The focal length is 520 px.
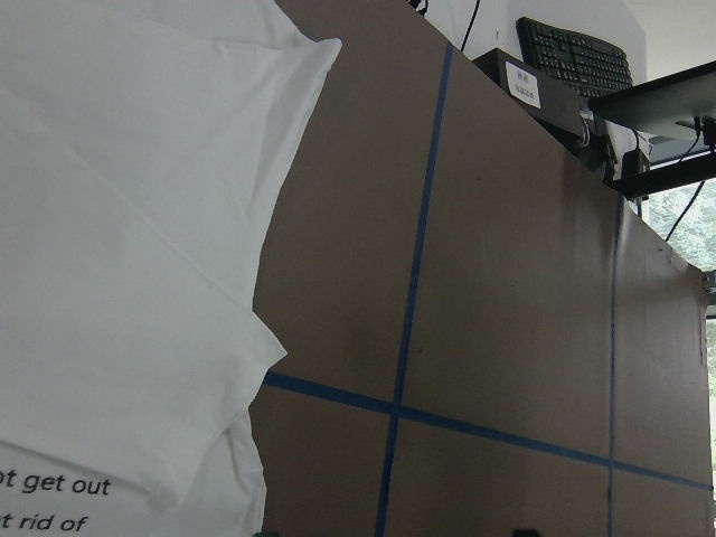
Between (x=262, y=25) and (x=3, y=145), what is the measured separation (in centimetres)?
21.3

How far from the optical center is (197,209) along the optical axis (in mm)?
345

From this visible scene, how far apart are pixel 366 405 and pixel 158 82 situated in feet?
0.924

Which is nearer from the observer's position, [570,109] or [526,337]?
[526,337]

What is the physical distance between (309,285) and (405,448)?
16.4 cm

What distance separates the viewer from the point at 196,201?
345mm

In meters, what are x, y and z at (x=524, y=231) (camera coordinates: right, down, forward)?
(0.196, -0.048, 0.617)

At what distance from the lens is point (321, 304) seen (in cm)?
40.5

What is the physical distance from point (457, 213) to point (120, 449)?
14.79 inches

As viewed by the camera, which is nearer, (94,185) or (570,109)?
(94,185)

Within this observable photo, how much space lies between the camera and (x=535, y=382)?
58.7 cm

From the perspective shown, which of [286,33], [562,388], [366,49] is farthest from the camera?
[562,388]

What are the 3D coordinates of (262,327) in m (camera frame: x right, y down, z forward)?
(-0.066, 0.038, 0.359)

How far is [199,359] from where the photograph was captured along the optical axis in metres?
0.329

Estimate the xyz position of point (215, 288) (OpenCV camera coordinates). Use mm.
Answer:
(-95, 11, 345)

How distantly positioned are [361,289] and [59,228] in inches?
8.92

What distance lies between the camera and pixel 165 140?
33.8cm

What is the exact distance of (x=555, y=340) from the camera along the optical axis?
2.068 ft

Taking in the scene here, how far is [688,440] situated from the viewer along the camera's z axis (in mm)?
873

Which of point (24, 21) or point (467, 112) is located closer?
point (24, 21)

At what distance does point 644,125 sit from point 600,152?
0.548 feet

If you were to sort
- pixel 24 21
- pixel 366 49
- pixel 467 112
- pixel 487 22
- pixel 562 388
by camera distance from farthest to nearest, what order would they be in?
pixel 487 22, pixel 562 388, pixel 467 112, pixel 366 49, pixel 24 21

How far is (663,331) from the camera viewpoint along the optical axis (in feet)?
2.846
